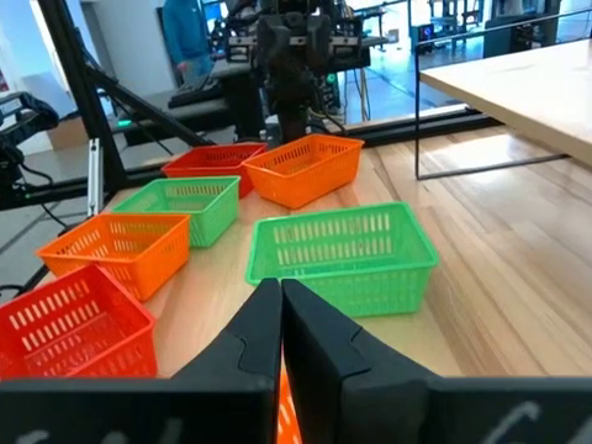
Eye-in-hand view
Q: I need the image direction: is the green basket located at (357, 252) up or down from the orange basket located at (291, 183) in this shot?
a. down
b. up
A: a
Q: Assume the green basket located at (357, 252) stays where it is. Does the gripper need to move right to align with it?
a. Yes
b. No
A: a
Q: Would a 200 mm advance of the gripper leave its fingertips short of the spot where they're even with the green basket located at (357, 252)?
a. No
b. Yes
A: b
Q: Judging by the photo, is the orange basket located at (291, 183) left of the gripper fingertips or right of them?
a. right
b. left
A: a
